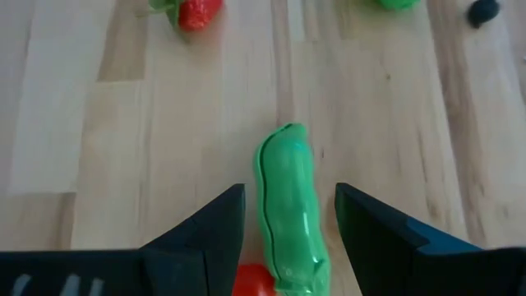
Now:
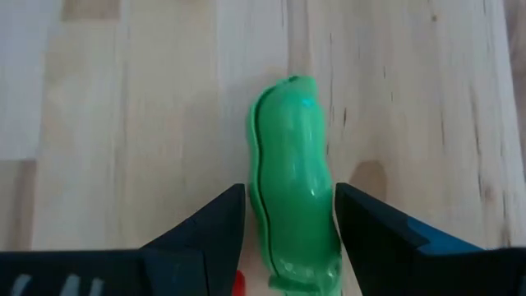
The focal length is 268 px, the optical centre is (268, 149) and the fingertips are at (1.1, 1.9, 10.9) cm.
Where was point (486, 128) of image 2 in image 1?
[431, 160]
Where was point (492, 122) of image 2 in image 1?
[435, 155]
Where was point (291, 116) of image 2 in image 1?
[287, 156]
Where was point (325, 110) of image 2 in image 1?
[311, 150]
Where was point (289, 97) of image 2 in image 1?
[285, 141]
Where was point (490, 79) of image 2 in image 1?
[431, 122]
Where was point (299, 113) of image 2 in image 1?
[293, 153]
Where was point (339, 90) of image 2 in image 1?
[317, 133]
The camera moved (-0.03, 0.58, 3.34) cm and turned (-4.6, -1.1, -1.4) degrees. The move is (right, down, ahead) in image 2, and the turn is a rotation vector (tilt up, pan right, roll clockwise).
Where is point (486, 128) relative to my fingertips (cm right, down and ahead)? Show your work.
Match in image 1: (431, 160)
Lens distortion: small
With the camera's turn undone = (431, 160) rotated by (4.6, 1.1, 1.4) degrees = (438, 143)
Parallax in x = 438 - 486 = -48 px
Pixels from centre = 438 - 268 = 170 px
Depth = (focal length × move right - pixels from centre × move ahead) / parallax = (268 × (-0.03) - 170 × 3.34) / (-48) = (-8.04 - 567.8) / (-48) = -575.84 / (-48) = 12.0 cm
Right of the camera = (x - centre x) × depth / focal length = (486 - 268) × 12.0 / 268 = 9.8 cm
Down from the camera = (y - centre y) × depth / focal length = (128 - 149) × 12.0 / 268 = -0.9 cm
Offset = (right, down, depth) - fingertips = (9.8, -0.9, 12.0) - (1.1, 1.9, 10.9) = (8.7, -2.8, 1.1) cm
Would the fingertips close on that exact spot? no
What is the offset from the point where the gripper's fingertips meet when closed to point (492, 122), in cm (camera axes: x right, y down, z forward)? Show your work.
Match in image 1: (435, 155)
Lens distortion: small
With the camera's turn undone = (435, 155) rotated by (4.6, 1.1, 1.4) degrees = (442, 138)
Parallax in x = 442 - 492 = -50 px
Pixels from centre = 442 - 268 = 174 px
Depth = (focal length × move right - pixels from centre × move ahead) / parallax = (268 × (-0.03) - 174 × 3.34) / (-50) = (-8.04 - 581.16) / (-50) = -589.2 / (-50) = 11.8 cm
Right of the camera = (x - centre x) × depth / focal length = (492 - 268) × 11.8 / 268 = 9.9 cm
Down from the camera = (y - centre y) × depth / focal length = (122 - 149) × 11.8 / 268 = -1.2 cm
Offset = (right, down, depth) - fingertips = (9.9, -1.2, 11.8) - (1.1, 1.9, 10.9) = (8.8, -3.1, 0.9) cm
Would the fingertips close on that exact spot? no
